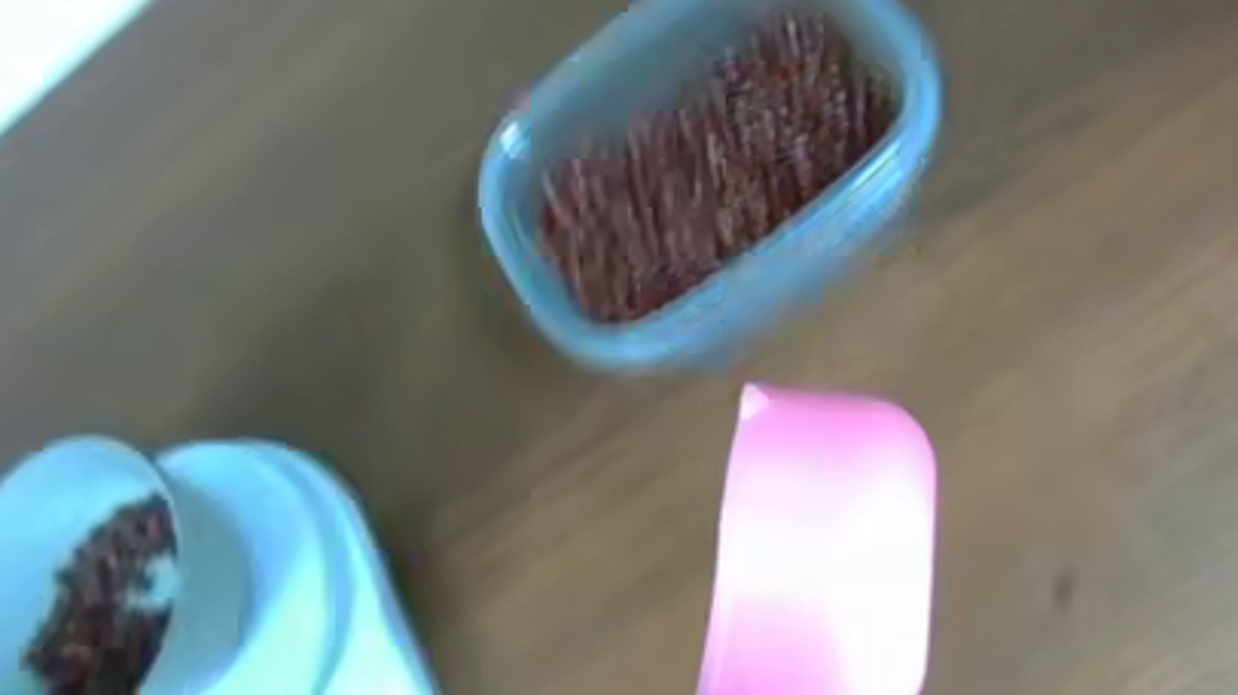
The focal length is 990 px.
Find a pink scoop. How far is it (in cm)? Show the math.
Location: (818, 632)
Opposite edges: (719, 553), (931, 577)
Size in pixels = √((931 − 719)² + (577 − 553)²) = 213 px
Real size ≈ 2.4 cm
Depth = focal length × real size ÷ size in pixels = 990 × 2.4 ÷ 213 = 11.2 cm
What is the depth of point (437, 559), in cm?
42.3
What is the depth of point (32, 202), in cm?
57.1
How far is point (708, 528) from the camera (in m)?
0.388
